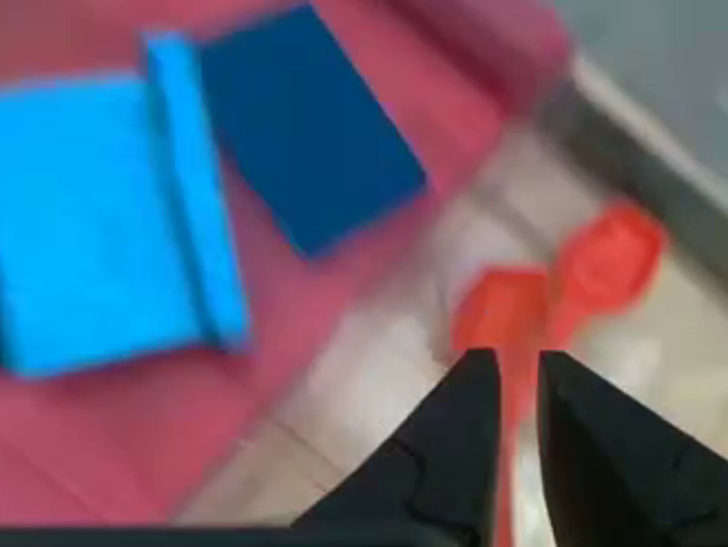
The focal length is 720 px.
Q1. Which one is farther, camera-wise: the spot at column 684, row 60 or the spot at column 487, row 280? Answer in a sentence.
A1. Comparing the spot at column 487, row 280 and the spot at column 684, row 60, the more distant object is the spot at column 684, row 60.

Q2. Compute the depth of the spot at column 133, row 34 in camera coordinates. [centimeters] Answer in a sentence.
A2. In this image, the depth of the spot at column 133, row 34 is roughly 32.0 centimeters.

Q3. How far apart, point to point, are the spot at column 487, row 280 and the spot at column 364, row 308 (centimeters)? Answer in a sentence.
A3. Between the spot at column 487, row 280 and the spot at column 364, row 308, the distance is 5.6 centimeters.

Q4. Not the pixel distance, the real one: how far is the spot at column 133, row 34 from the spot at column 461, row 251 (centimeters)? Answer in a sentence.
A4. The spot at column 461, row 251 lies at a distance from the spot at column 133, row 34 of about 17.0 centimeters.

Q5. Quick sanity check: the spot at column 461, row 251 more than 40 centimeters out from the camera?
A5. no

